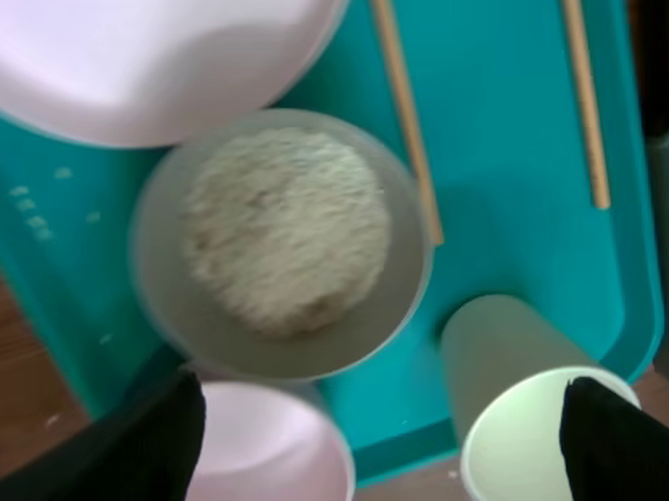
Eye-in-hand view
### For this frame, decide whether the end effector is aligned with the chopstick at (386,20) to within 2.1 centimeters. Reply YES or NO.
NO

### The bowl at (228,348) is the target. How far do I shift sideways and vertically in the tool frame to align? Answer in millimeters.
73 left / 93 down

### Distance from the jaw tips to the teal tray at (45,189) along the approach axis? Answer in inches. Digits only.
5.9

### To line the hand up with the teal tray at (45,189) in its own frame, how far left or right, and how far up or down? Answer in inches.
6.1 left / 0.9 down

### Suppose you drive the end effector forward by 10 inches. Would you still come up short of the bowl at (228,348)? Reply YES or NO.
NO

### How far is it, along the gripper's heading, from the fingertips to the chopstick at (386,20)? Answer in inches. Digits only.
6.9

